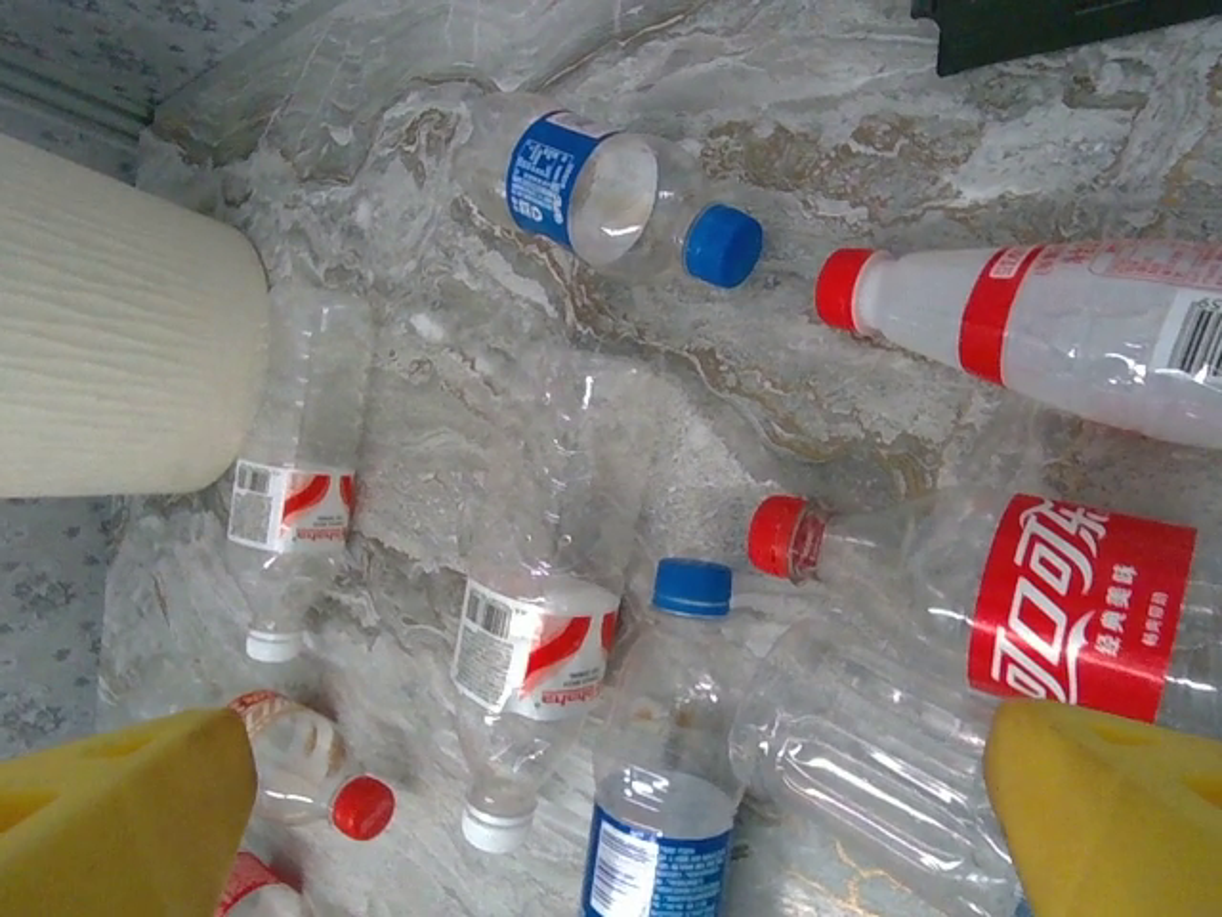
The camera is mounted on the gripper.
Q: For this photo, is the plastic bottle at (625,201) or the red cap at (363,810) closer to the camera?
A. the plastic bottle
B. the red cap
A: A
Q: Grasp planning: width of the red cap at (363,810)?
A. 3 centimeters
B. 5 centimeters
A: A
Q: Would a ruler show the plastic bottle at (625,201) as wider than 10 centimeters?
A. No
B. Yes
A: A
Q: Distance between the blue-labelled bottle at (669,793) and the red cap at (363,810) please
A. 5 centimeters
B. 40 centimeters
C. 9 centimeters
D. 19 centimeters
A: D
